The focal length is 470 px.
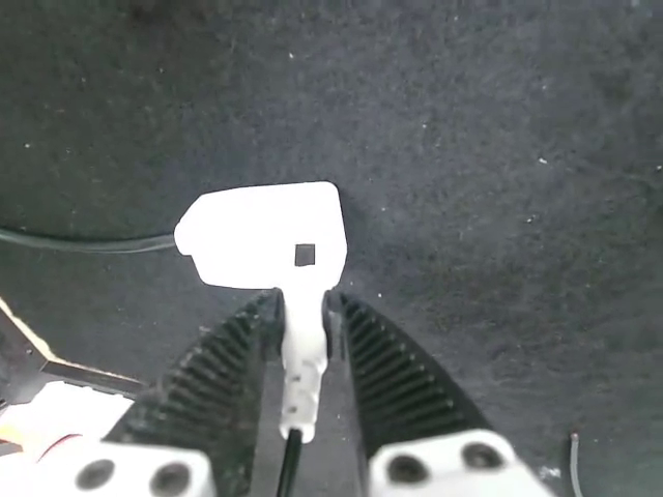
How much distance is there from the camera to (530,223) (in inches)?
6.06

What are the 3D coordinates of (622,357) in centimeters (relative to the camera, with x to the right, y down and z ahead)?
(11.3, 4.5, 18.0)

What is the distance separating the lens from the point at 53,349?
0.219m

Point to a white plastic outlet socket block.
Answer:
[259,243]

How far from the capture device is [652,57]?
0.404 feet

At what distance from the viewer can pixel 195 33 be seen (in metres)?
0.135

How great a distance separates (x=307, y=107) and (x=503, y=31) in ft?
0.188

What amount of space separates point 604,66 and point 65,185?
174 mm

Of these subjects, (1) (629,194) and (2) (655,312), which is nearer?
(1) (629,194)

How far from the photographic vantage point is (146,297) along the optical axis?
193 millimetres

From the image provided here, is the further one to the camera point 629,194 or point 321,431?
point 321,431

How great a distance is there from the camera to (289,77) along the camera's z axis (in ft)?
0.453

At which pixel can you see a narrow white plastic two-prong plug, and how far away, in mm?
(300,362), 122 mm

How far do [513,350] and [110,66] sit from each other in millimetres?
173

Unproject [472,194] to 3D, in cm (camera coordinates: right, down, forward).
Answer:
(4.7, -1.5, 15.1)

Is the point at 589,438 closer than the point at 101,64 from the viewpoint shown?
No

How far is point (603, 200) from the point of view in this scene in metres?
0.147

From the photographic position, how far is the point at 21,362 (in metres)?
0.226

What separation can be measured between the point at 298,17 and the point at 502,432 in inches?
7.48
